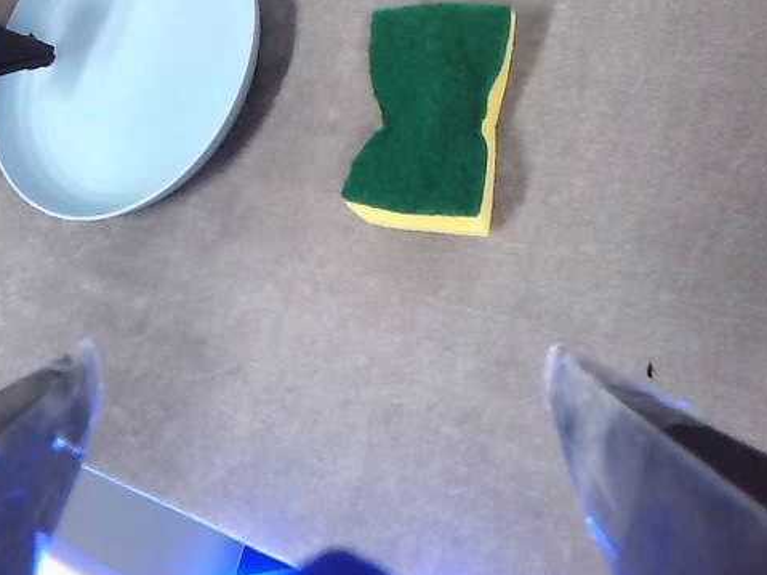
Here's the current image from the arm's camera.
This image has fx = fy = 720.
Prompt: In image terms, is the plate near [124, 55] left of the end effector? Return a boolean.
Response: true

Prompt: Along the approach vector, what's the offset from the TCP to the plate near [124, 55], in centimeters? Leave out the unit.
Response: 34.6

